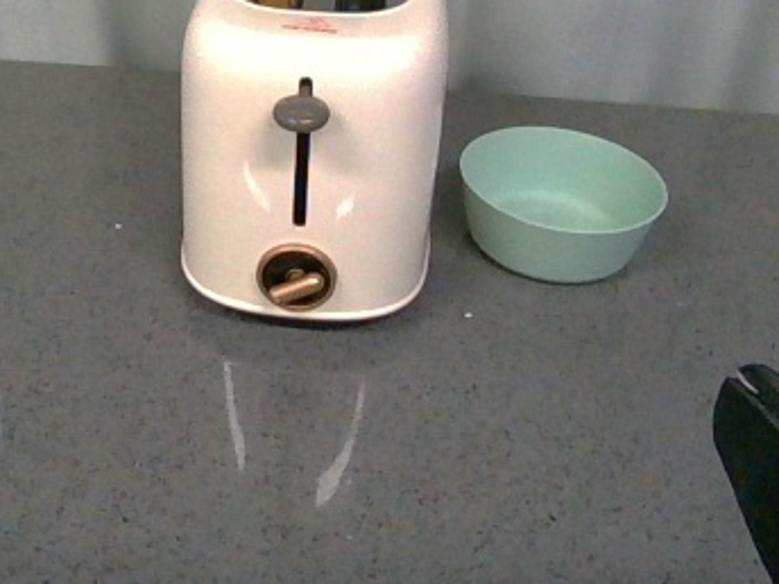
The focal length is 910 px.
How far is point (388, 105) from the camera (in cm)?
39.6
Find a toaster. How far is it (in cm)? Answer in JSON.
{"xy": [311, 102], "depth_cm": 37.9}
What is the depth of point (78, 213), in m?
0.567
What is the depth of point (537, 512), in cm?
37.8
